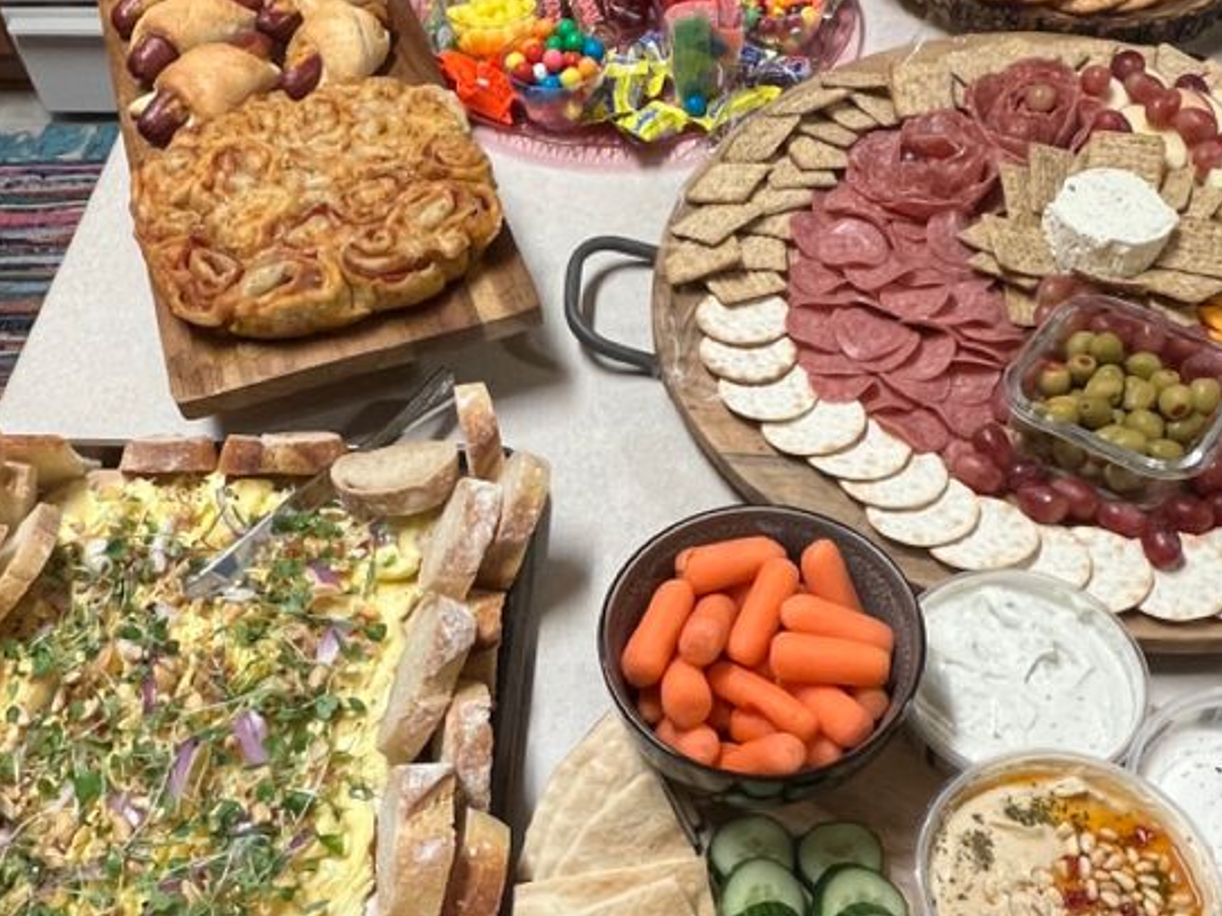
(1) I want to know how far the black bowl of carrots near (761,651) is from the camera. Give it in mm.
Solution: 710
(2) Report the depth value at pixel (638,390). Give it in mm.
Solution: 917
(3) From the camera, how far is pixel (705,381)? Give it in mm.
Solution: 879
(4) Estimate the distance from the camera to pixel (800,203). Give it in mm.
Solution: 943
(5) distance from camera to pixel (433,302)? Give it in mm.
Solution: 867
